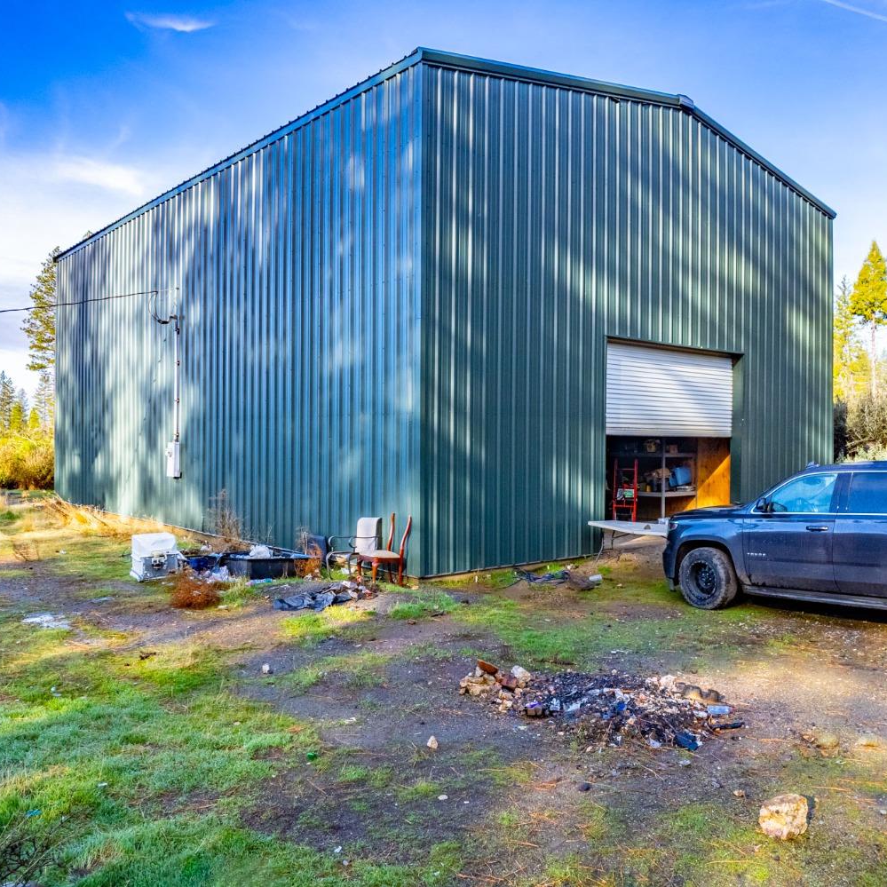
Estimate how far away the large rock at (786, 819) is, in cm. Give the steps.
Opposite edges: (758, 817), (808, 816)
True span: about 24.0 cm
Span in pixels = sqrt((808 - 758)^2 + (817 - 816)^2) = 50 px
Focal length: about 710 px
Depth = focal length * true span / span in pixels = 710 * 24.0 / 50 = 340.8 cm
